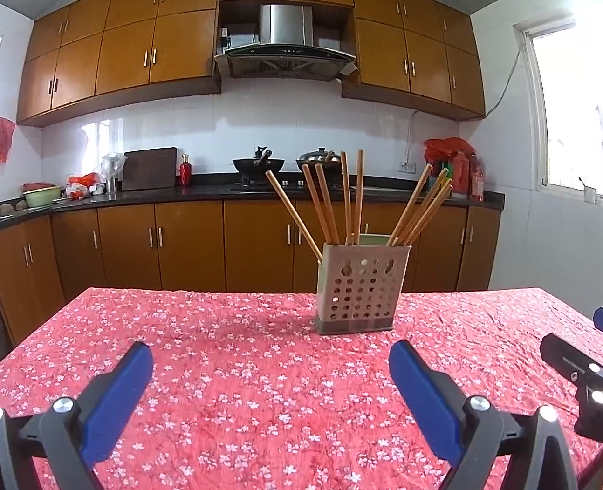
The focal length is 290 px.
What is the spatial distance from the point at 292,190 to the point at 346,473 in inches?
55.70

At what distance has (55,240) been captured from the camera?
4.212 feet

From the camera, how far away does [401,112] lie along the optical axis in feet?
6.59

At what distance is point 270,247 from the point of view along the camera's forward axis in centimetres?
152.3

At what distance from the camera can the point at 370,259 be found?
392mm

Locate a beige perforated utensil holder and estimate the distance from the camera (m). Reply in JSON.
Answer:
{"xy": [359, 287], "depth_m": 0.404}

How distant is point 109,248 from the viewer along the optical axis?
1366 millimetres

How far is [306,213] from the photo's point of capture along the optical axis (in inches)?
59.50

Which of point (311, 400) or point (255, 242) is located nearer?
point (311, 400)

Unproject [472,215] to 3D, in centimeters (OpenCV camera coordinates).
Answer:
(115.9, -21.3, 168.1)

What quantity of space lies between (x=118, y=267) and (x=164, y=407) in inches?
57.91

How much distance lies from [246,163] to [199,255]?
588 millimetres

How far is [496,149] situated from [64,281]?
3150 millimetres

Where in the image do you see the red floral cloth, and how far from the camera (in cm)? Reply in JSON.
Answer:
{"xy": [226, 380], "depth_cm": 29.9}

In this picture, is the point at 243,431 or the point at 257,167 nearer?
the point at 243,431

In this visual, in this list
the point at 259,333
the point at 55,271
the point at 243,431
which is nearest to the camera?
the point at 243,431

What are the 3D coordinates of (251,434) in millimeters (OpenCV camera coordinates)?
(-43, 179, 224)

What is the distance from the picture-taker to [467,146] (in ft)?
6.28

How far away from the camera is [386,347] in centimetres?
38.5
